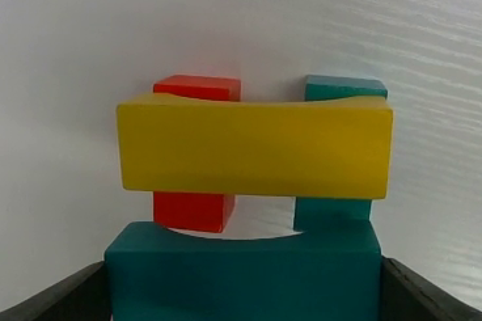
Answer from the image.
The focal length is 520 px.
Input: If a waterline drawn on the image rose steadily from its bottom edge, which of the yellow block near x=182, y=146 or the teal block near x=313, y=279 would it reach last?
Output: the yellow block
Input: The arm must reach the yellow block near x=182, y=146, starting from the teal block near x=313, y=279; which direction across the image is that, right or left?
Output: left
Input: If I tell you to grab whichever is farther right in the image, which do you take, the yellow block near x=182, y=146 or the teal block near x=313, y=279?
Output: the teal block
